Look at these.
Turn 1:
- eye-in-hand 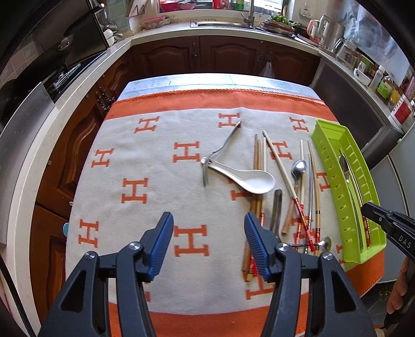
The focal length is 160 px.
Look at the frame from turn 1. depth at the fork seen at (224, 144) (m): 0.281
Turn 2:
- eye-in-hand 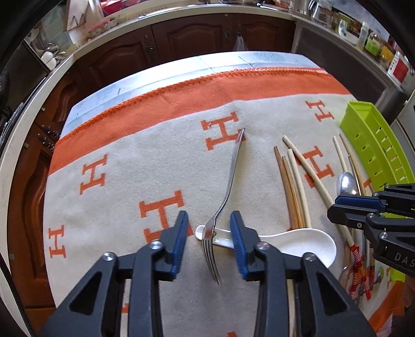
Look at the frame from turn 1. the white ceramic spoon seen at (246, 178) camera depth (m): 0.242
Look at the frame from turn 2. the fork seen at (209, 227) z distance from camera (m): 0.134
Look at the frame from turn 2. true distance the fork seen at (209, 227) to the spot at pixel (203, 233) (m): 0.008
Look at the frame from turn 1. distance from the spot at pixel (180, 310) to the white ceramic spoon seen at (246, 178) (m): 0.218
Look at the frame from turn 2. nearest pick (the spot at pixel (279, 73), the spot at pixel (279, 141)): spot at pixel (279, 141)
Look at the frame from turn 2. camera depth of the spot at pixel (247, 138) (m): 0.174
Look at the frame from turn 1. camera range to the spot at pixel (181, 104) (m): 0.344
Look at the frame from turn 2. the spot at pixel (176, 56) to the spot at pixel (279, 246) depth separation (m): 0.445
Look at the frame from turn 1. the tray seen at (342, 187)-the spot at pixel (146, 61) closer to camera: tray seen at (342, 187)
